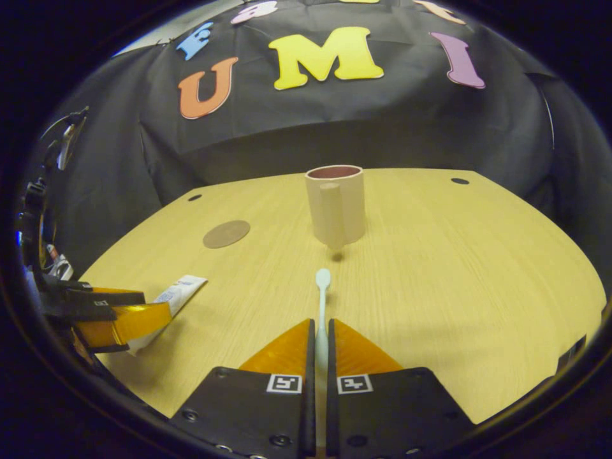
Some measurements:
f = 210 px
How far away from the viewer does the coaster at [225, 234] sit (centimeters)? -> Seen from the camera, the coaster at [225, 234] lies at a depth of 36.0 cm.
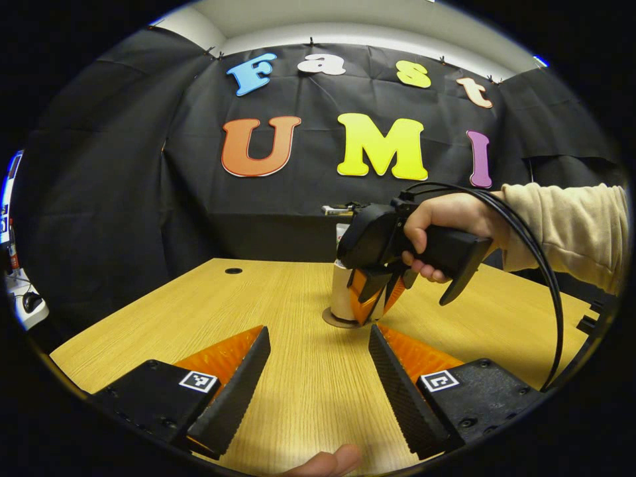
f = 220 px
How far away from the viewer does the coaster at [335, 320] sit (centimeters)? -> Seen from the camera, the coaster at [335, 320] lies at a depth of 34.4 cm.
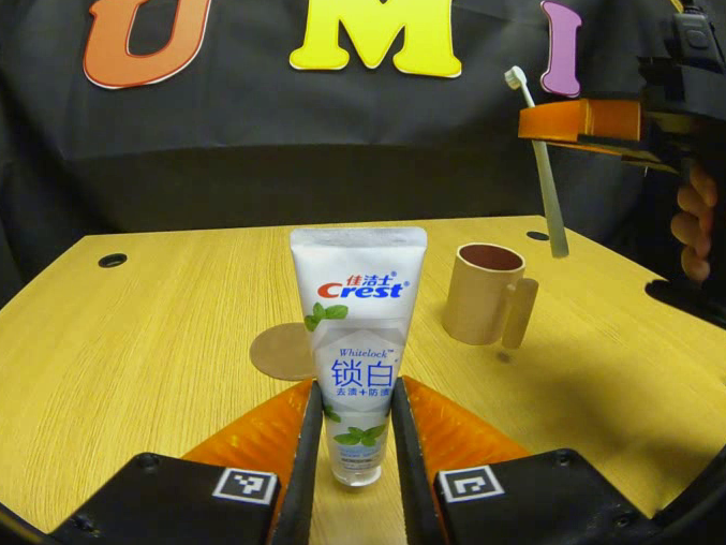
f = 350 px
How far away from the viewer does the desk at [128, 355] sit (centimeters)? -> Seen from the camera, the desk at [128, 355] lies at a depth of 29.0 cm.
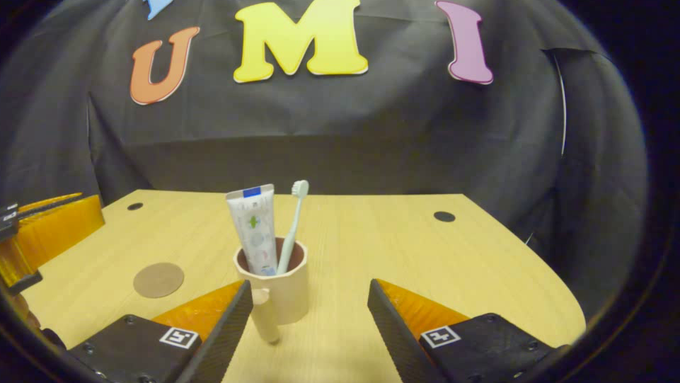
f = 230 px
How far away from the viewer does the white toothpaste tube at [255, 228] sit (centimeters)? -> Seen from the camera, the white toothpaste tube at [255, 228] lies at a depth of 18.0 cm.
